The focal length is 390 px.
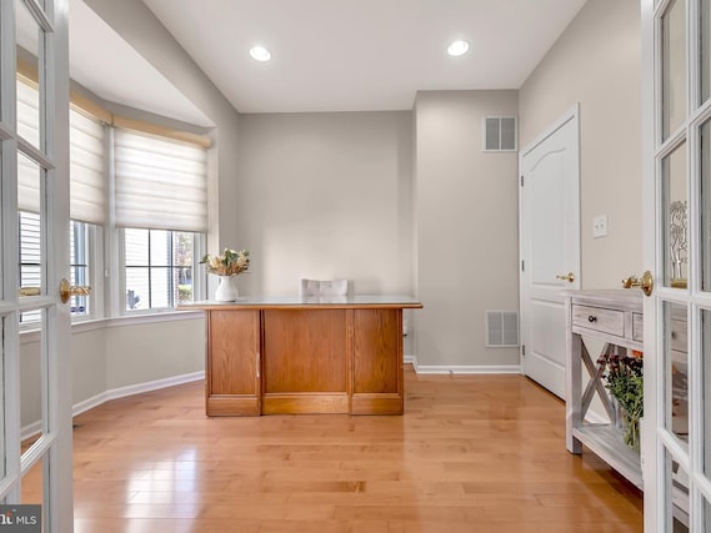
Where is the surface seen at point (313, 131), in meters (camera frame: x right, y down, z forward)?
(-0.47, -1.49, 4.34)

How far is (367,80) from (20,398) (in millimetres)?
3560

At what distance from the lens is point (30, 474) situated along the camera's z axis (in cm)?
83

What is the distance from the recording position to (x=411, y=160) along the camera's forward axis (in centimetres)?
431

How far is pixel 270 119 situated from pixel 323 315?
2.63 meters

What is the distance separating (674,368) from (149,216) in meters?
3.67

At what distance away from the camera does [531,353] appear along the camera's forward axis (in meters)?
3.53

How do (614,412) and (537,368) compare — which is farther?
(537,368)

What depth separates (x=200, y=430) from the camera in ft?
8.24

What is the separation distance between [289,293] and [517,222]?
2467mm

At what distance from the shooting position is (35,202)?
0.86m

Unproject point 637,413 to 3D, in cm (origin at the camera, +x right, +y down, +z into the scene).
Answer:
(125, 65, 174)

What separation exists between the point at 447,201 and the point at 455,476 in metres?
2.53

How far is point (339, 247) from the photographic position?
4.34 metres

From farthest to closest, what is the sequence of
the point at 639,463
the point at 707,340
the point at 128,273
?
the point at 128,273
the point at 639,463
the point at 707,340

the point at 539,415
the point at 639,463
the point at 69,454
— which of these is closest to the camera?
the point at 69,454

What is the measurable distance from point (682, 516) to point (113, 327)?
11.7 ft

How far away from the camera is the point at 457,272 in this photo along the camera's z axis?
3802mm

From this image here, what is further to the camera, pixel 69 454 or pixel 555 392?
pixel 555 392

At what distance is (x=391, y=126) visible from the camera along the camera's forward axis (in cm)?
433

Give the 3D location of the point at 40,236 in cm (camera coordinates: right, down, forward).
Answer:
(-71, -7, 89)

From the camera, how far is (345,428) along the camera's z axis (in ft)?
8.19
